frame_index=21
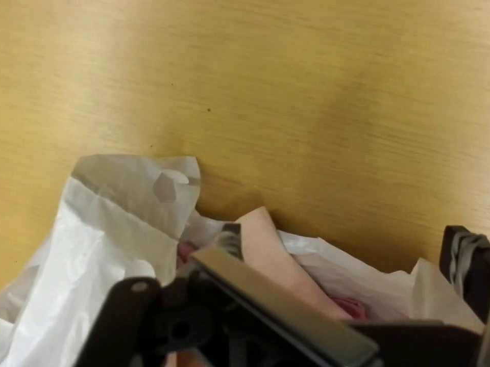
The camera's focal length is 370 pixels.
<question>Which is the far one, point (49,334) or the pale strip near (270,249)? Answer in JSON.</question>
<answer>{"result": "pale strip near (270,249)"}</answer>
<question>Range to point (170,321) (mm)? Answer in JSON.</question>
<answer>{"result_mm": 109}</answer>
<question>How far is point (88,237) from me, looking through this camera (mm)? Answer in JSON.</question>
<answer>{"result_mm": 200}</answer>
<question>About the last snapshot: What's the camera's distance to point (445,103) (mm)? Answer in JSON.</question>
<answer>{"result_mm": 231}</answer>
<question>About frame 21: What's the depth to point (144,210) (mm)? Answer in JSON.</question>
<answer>{"result_mm": 229}</answer>
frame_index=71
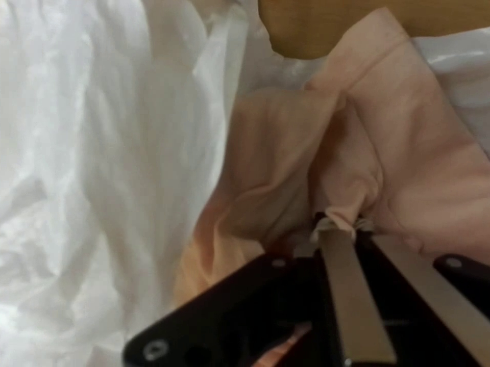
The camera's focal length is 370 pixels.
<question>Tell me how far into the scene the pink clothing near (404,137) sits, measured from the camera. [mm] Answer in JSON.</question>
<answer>{"result_mm": 154}</answer>
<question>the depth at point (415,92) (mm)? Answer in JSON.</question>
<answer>{"result_mm": 151}</answer>
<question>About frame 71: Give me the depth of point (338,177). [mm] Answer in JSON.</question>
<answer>{"result_mm": 160}</answer>
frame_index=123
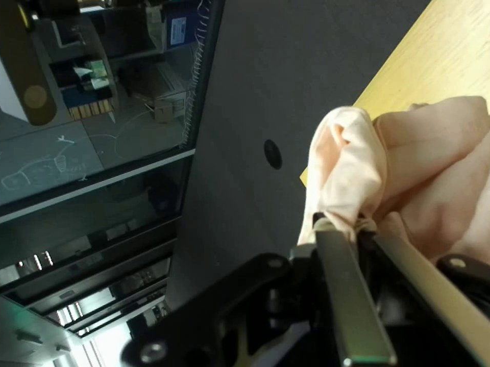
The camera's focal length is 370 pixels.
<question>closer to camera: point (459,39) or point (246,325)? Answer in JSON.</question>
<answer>{"result": "point (246,325)"}</answer>
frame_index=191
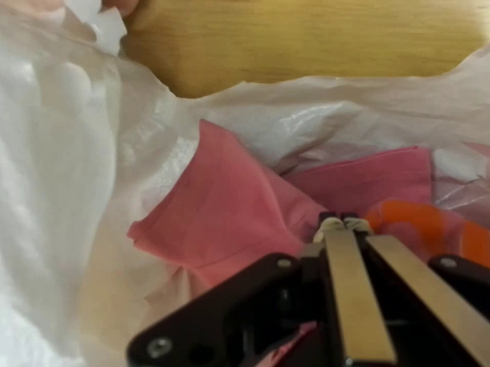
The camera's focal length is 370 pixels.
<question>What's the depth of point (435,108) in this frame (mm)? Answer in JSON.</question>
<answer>{"result_mm": 210}</answer>
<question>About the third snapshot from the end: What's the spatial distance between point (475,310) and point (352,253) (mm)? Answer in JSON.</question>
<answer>{"result_mm": 43}</answer>
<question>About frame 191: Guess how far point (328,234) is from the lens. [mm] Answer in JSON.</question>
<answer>{"result_mm": 144}</answer>
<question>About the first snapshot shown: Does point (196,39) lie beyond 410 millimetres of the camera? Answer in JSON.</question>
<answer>{"result": false}</answer>
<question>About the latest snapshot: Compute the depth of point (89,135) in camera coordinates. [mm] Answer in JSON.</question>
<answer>{"result_mm": 222}</answer>
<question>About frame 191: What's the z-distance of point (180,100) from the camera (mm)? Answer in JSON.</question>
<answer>{"result_mm": 242}</answer>
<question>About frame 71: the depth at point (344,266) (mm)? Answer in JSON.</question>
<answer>{"result_mm": 114}</answer>
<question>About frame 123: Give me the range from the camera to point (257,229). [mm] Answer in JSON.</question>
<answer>{"result_mm": 3262}</answer>
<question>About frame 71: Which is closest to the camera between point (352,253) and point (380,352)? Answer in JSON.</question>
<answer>{"result": "point (380,352)"}</answer>
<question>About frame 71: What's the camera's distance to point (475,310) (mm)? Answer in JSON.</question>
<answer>{"result_mm": 87}</answer>
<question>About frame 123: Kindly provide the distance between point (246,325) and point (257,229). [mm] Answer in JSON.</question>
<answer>{"result_mm": 3183}</answer>
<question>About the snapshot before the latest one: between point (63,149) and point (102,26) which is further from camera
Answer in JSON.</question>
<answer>{"result": "point (63,149)"}</answer>
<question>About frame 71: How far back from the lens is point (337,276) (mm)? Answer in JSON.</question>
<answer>{"result_mm": 105}</answer>
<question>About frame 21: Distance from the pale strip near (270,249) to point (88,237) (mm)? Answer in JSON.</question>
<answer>{"result_mm": 131}</answer>
